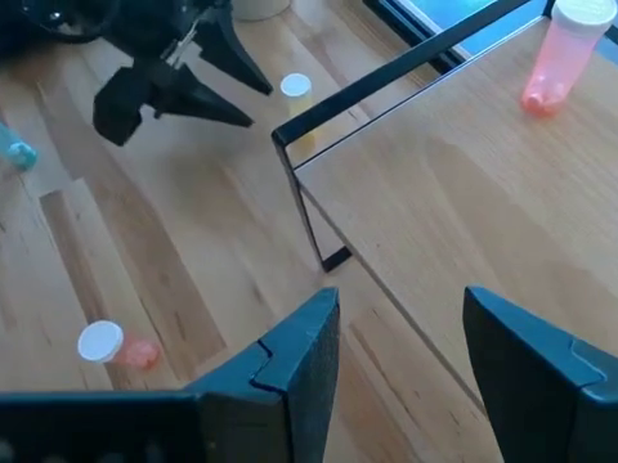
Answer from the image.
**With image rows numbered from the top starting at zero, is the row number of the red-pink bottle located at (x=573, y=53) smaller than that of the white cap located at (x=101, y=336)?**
yes

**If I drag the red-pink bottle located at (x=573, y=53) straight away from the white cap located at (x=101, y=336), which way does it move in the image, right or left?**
right

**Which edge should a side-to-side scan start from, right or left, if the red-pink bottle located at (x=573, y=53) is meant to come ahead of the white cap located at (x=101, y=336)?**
right

